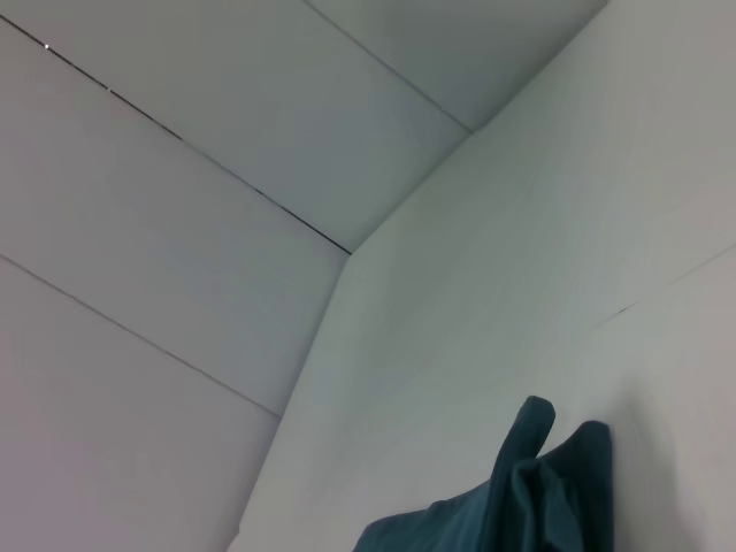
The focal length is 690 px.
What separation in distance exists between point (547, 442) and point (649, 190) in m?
0.223

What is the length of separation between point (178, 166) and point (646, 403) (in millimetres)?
990

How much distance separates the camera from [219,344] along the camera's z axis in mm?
1137

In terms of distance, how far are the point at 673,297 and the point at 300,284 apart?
88.9cm

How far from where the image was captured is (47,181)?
1096 millimetres

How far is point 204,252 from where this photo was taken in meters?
1.192

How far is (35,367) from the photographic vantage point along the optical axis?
97.6 centimetres

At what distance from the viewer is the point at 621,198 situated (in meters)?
0.592

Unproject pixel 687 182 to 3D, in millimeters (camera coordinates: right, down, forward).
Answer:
(231, -72, 521)

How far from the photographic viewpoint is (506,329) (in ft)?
2.071

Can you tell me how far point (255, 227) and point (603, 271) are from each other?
827 mm

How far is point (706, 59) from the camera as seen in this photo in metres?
0.605

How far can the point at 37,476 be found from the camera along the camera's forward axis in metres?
0.916

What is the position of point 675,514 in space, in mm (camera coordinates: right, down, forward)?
(152, 119, 355)

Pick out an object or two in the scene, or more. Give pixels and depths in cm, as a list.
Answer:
- shirt (518, 496): 40.1 cm

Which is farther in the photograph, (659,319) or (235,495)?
(235,495)

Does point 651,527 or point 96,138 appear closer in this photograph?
point 651,527

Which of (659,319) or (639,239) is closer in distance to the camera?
(659,319)
